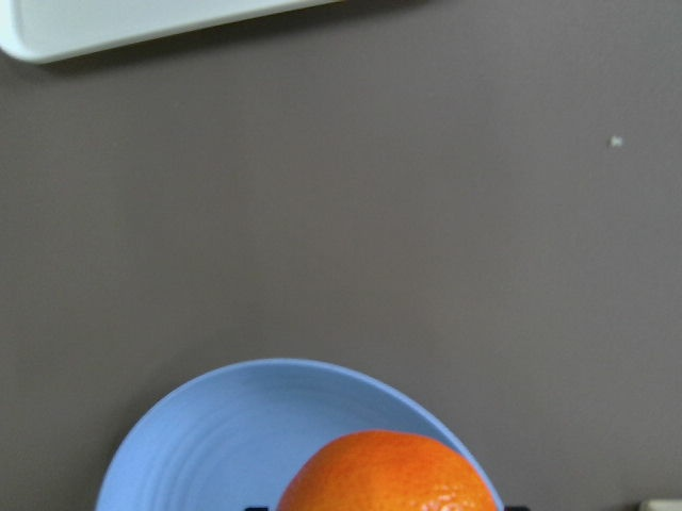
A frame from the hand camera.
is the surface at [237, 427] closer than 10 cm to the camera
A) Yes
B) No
B
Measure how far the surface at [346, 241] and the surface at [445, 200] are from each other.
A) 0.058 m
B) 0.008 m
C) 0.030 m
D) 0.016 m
A
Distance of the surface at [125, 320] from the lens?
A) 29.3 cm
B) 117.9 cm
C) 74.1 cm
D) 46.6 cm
A
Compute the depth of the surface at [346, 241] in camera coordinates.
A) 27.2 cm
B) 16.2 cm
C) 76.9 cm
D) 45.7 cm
A
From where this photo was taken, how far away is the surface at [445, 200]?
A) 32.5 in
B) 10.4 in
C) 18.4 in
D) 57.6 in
B
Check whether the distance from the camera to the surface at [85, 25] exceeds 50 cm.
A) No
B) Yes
A
